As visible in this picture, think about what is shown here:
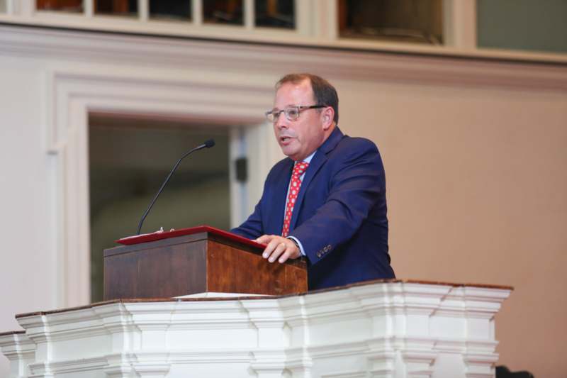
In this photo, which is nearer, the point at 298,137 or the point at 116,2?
the point at 298,137

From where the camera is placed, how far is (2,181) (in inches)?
543

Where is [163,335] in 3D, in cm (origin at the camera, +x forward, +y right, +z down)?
(758, -38, 46)

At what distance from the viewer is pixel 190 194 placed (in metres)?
22.7

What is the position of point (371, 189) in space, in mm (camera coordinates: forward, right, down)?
(8852, 319, 0)

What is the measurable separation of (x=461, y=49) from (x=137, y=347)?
855 centimetres

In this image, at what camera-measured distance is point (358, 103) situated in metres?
15.5

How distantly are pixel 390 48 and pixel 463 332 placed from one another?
321 inches

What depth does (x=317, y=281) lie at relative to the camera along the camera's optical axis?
8.90 m

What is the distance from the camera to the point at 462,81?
627 inches

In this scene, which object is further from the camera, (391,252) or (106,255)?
(391,252)

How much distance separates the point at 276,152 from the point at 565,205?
2.22 meters

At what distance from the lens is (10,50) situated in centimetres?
1403

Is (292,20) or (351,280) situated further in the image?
(292,20)

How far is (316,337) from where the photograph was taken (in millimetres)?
7437

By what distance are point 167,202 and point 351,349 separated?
1593 centimetres

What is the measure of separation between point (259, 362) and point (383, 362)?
1.98ft

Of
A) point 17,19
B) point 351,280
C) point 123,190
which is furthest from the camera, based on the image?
point 123,190

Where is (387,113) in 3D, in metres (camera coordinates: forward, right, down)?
(15.59, 0.67, -0.48)

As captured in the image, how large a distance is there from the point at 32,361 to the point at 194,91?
6.57 metres

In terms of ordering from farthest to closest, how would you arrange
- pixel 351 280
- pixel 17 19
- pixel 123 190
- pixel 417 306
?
1. pixel 123 190
2. pixel 17 19
3. pixel 351 280
4. pixel 417 306

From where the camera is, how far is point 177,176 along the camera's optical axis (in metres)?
22.6

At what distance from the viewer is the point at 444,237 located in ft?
51.3
